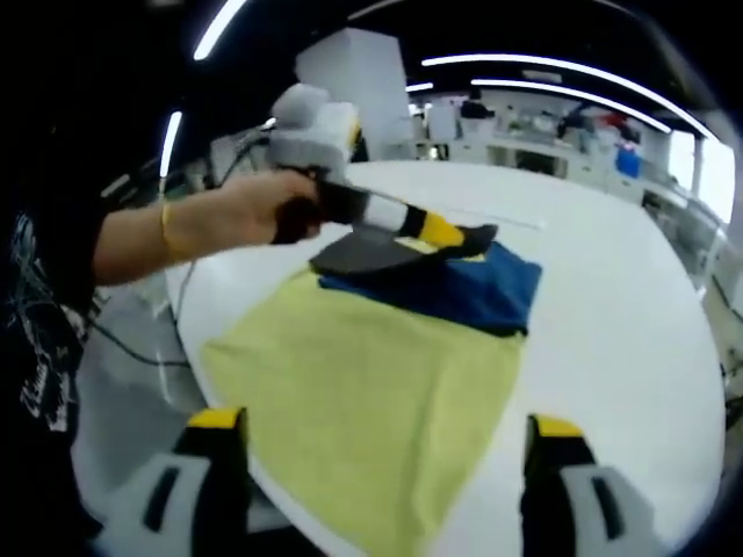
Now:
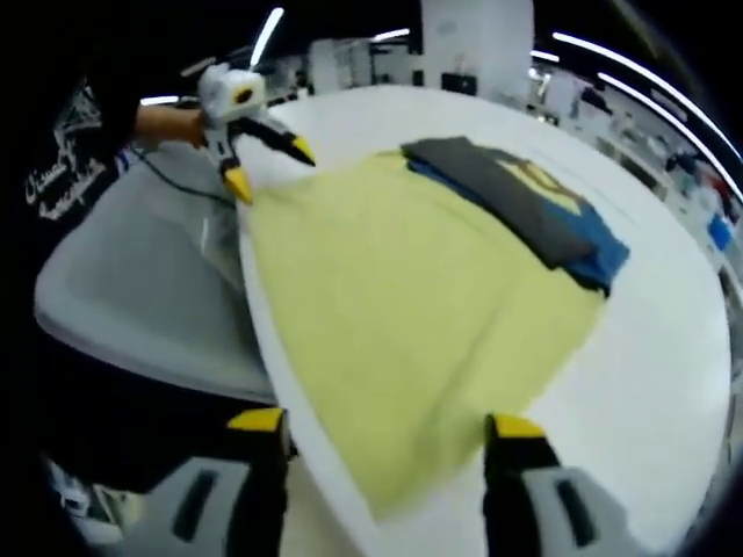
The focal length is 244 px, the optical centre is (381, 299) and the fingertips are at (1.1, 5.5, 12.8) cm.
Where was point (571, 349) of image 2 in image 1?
[503, 400]
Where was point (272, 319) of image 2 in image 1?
[254, 454]
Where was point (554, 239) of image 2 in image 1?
[463, 305]
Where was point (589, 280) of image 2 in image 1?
[504, 328]
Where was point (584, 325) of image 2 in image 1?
[509, 374]
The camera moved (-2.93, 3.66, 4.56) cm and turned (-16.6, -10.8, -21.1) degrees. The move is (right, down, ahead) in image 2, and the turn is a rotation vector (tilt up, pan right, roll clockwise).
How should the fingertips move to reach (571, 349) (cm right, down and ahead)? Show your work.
Same point in image 1: (503, 400)
Lens distortion: too large to triangulate
Depth ~ 13.8 cm
Right of the camera ~ 14.1 cm
Down from the camera ~ 3.7 cm
From the fingertips = (right, down, depth) - fingertips = (14.1, 3.7, 13.8) - (1.1, 5.5, 12.8) = (13.0, -1.8, 1.0) cm
Is that point where the fingertips would close? no
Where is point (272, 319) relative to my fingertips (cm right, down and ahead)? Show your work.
Same point in image 1: (254, 454)
Lens distortion: too large to triangulate
Depth ~ 17.0 cm
Right of the camera ~ -8.2 cm
Down from the camera ~ 1.5 cm
From the fingertips = (right, down, depth) - fingertips = (-8.2, 1.5, 17.0) - (1.1, 5.5, 12.8) = (-9.3, -4.0, 4.2) cm
Is that point where the fingertips would close? no
